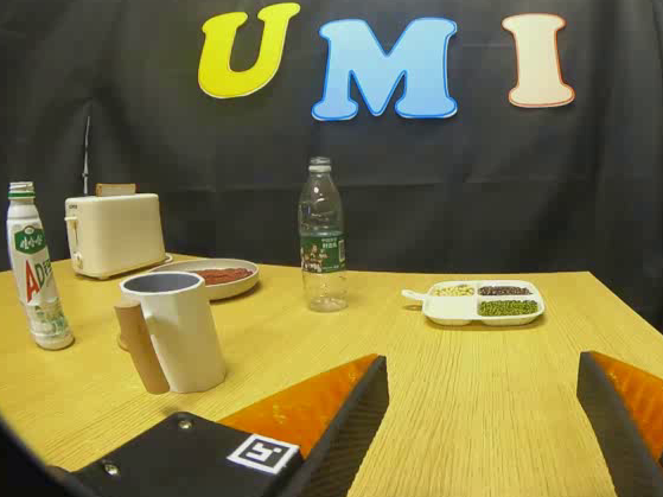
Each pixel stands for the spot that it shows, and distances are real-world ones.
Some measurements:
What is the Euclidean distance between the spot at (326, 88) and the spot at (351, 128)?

~14.1 cm

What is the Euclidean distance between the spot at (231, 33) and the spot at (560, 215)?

~107.9 cm

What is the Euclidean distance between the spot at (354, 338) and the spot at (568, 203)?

~67.8 cm

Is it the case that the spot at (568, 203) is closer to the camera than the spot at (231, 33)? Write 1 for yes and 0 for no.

1

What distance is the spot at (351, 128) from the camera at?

~90.4 cm

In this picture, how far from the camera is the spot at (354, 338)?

~41.7 cm

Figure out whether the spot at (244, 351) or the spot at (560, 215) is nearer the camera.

the spot at (244, 351)

